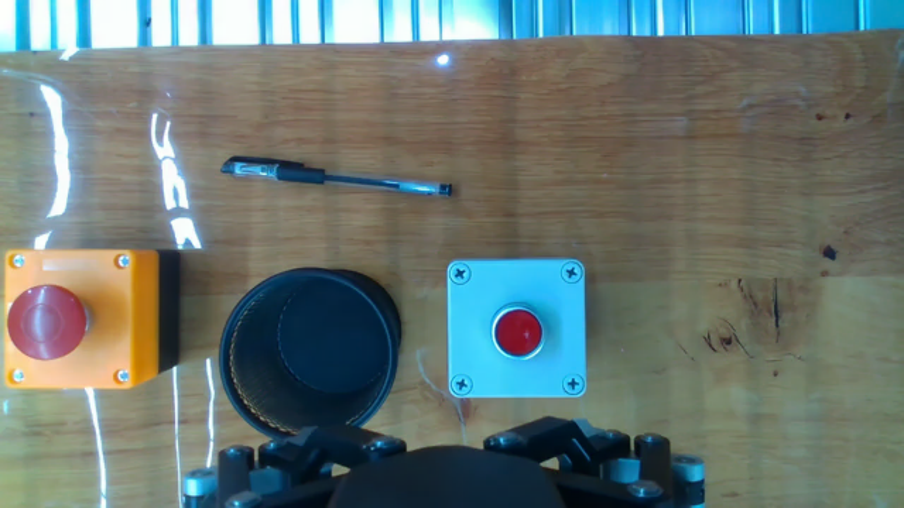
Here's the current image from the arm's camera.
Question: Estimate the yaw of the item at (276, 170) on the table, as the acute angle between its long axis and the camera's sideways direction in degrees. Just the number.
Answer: 6

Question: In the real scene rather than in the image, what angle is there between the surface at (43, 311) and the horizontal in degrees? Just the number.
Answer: 7

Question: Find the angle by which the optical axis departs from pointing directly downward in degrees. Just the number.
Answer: 1

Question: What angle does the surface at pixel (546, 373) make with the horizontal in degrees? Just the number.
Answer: 2

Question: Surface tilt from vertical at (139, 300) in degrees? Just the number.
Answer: 4

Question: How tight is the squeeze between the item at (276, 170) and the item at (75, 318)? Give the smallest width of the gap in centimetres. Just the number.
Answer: 6

